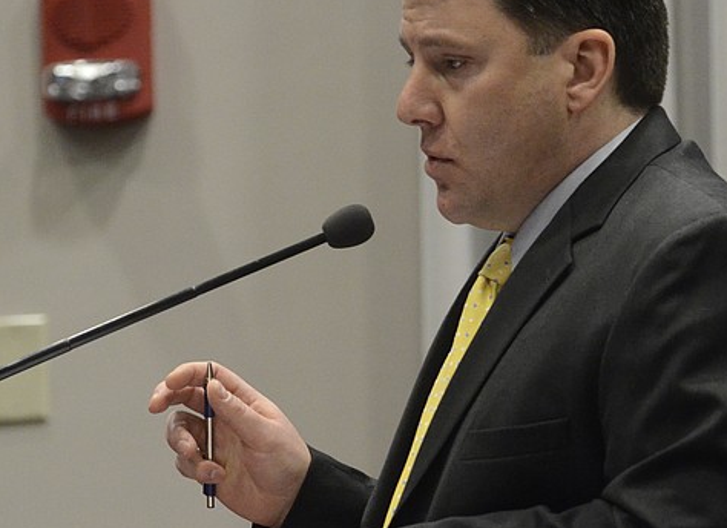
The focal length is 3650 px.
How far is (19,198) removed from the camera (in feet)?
23.3

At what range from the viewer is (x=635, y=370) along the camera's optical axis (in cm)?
373

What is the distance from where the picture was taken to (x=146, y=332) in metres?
7.01

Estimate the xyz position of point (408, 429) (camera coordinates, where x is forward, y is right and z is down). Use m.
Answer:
(4.59, 0.06, 0.21)

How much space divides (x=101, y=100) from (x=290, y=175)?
39 cm

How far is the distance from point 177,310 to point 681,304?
332 cm

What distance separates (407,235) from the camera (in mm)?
6865

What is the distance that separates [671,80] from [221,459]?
185 cm

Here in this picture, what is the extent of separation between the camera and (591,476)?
3.86 m

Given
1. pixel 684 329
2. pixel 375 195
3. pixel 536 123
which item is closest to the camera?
pixel 684 329

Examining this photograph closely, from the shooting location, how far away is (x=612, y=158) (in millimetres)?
4354

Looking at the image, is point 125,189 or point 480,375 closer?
point 480,375

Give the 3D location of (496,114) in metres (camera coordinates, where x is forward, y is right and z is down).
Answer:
(4.42, 0.16, -0.18)

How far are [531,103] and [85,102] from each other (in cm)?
271

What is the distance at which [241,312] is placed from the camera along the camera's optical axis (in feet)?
22.9

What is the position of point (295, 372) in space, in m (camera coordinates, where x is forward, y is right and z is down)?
(6.92, -0.13, 0.20)

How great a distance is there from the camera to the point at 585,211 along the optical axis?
14.0 feet

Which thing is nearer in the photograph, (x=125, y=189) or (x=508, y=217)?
(x=508, y=217)

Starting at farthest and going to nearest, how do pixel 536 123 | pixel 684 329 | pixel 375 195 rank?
pixel 375 195 → pixel 536 123 → pixel 684 329

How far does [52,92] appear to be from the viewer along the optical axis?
697 centimetres

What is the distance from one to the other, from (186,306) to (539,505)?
324 cm

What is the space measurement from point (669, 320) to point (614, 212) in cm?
47

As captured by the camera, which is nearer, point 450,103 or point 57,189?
point 450,103
